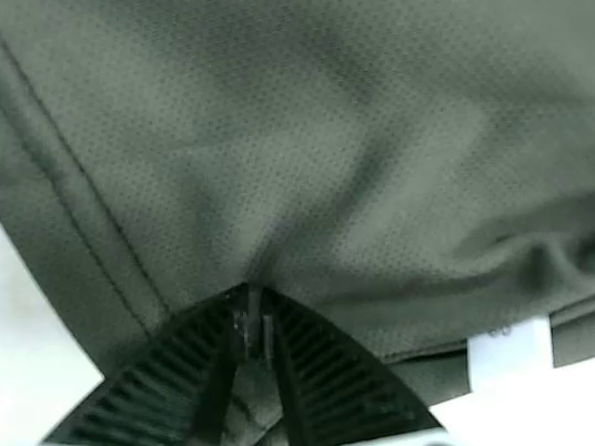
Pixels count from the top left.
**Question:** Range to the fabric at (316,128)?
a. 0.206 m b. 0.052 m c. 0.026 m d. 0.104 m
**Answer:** d

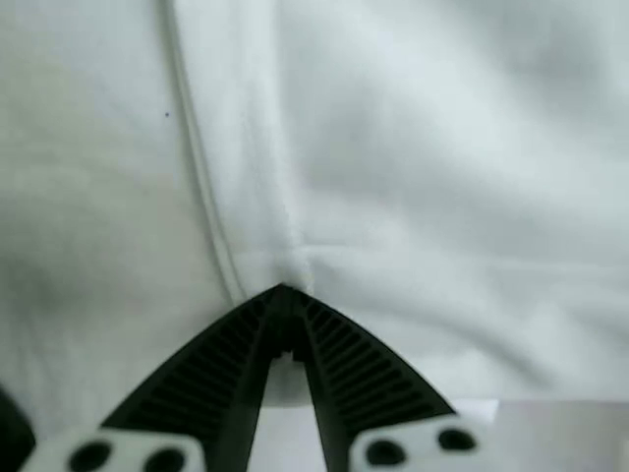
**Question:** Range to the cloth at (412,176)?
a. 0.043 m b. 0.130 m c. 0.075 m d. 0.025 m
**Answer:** b

